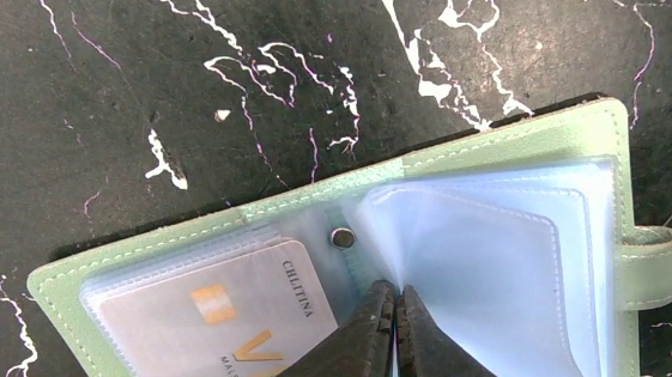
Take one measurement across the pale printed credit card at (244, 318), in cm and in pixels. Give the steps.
True span ~ 5.8 cm
Edges: (124, 355), (324, 294)
Span in the image = sqrt((324 - 124)**2 + (355 - 294)**2) = 209 px
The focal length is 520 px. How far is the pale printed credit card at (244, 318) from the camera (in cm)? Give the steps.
Distance from the camera = focal length * true span / span in the image = 520 * 5.8 / 209 = 14.4 cm
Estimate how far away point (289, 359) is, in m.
0.145
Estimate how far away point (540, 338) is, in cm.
14.8
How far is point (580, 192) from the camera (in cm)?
13.1
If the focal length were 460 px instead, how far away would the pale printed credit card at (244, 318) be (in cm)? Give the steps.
Distance from the camera = focal length * true span / span in the image = 460 * 5.8 / 209 = 12.8 cm
